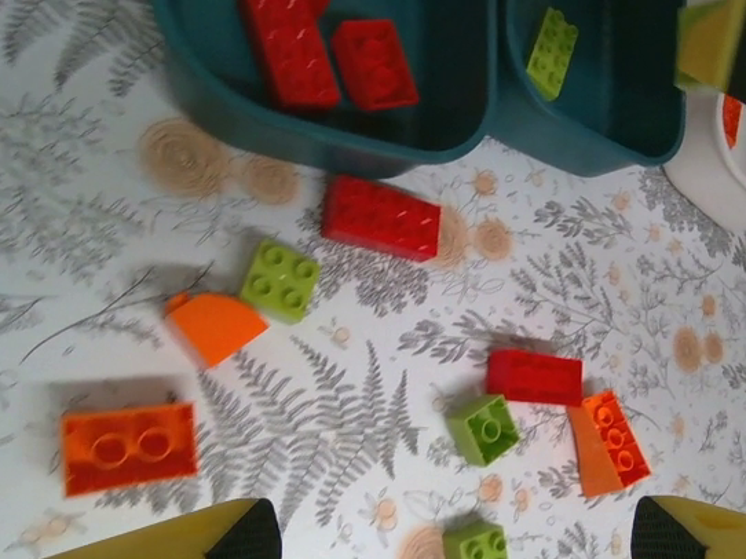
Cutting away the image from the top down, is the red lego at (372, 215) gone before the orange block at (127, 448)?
yes
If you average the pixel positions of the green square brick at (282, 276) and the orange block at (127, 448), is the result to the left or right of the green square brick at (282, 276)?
left
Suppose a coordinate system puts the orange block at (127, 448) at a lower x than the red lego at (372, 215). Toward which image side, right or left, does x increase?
right
